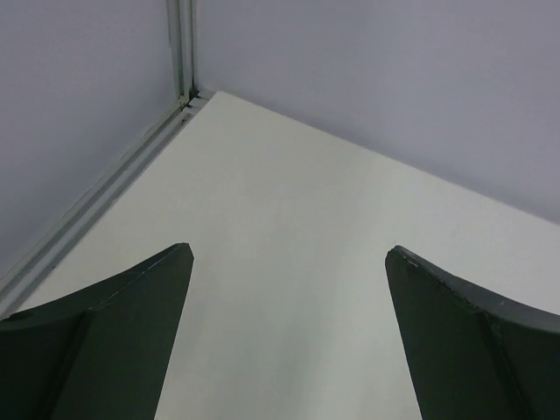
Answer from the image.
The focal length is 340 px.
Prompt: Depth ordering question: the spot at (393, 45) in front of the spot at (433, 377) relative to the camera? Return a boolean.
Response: False

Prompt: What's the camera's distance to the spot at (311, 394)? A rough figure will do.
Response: 33 cm.

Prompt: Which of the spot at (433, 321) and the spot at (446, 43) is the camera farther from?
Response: The spot at (446, 43).

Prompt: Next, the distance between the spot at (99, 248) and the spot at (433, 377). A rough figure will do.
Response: 38 cm.

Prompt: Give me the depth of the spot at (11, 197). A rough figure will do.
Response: 35 cm.

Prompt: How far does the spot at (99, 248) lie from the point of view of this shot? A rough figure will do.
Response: 38 cm.

